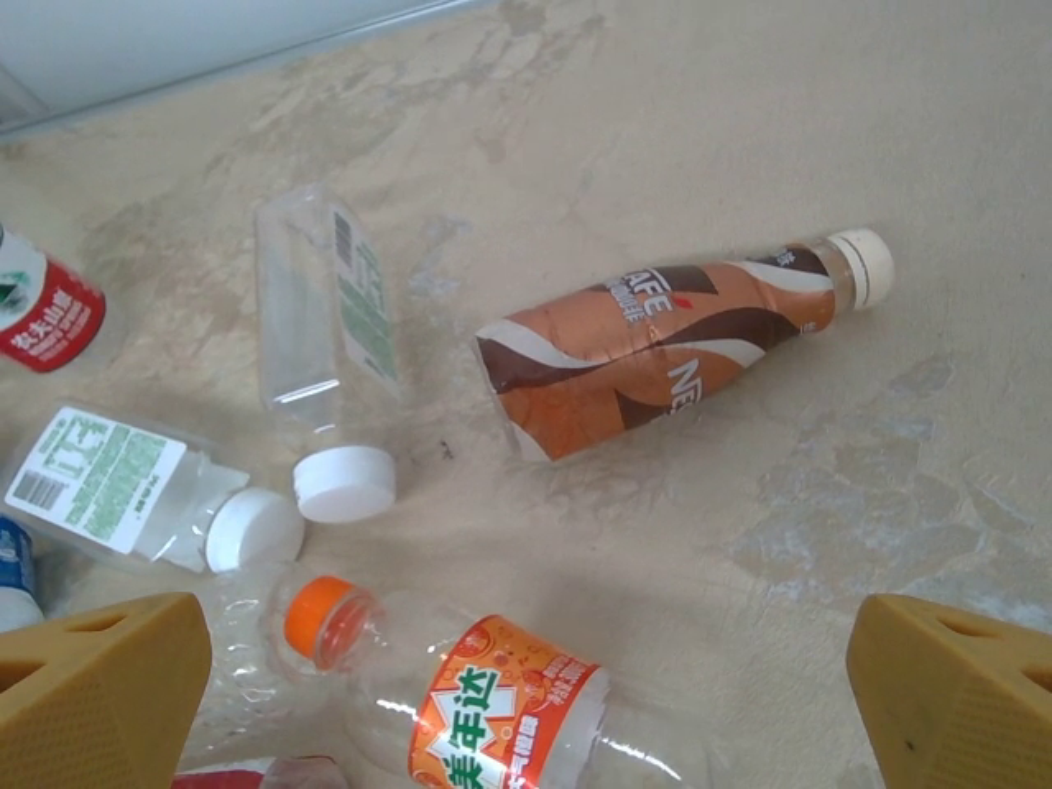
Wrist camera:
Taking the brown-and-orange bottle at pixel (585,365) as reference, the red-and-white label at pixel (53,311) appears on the left side in the photo.
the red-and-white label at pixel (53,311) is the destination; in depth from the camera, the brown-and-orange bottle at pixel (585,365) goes farther
